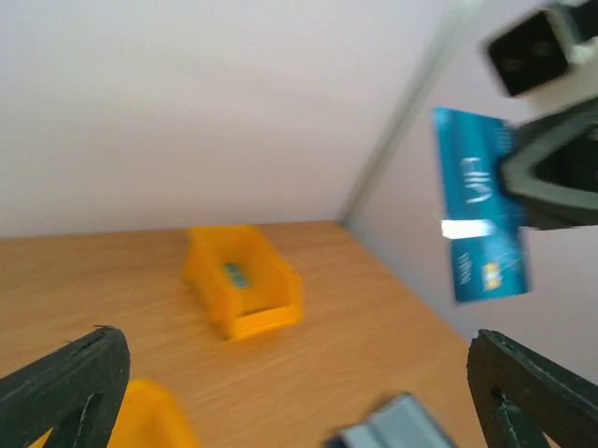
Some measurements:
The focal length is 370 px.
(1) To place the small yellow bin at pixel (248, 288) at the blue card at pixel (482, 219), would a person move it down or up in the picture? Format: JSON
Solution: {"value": "up"}
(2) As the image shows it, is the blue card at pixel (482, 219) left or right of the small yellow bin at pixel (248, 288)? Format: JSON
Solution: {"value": "right"}
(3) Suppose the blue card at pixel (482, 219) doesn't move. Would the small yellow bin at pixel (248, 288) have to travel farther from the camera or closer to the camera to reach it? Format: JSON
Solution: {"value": "closer"}
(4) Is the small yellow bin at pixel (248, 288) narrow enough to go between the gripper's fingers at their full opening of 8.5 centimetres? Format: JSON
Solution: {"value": false}
